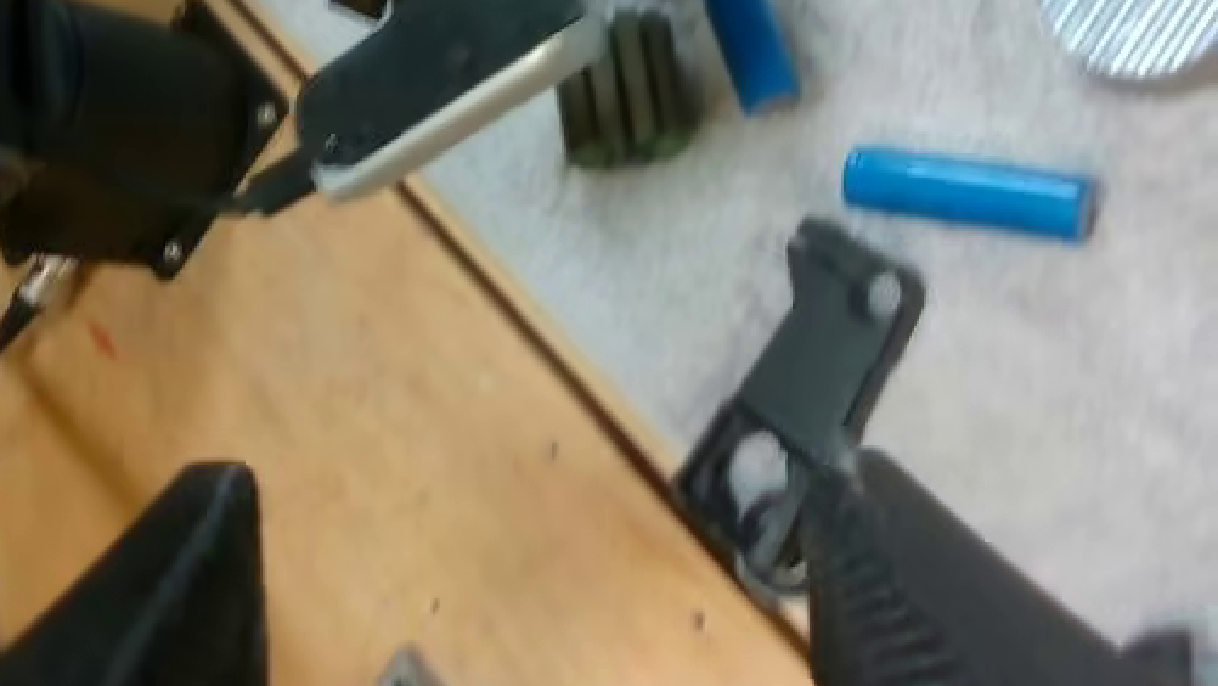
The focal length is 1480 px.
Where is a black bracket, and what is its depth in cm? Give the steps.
Location: (793, 419)
Edges: (729, 552), (873, 252)
Apparent span = √((873 − 729)² + (552 − 252)²) = 333 px
Physical span ≈ 9.5 cm
Distance from the camera = focal length × physical span ÷ apparent span = 1480 × 9.5 ÷ 333 = 42.2 cm
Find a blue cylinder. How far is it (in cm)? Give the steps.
Location: (983, 193)
Edges: (843, 172), (1096, 210)
Apparent span = √((1096 − 843)² + (210 − 172)²) = 256 px
Physical span ≈ 6.6 cm
Distance from the camera = focal length × physical span ÷ apparent span = 1480 × 6.6 ÷ 256 = 38.2 cm
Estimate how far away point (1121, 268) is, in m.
0.391
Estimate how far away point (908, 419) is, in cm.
41.6
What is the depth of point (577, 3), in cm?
31.9
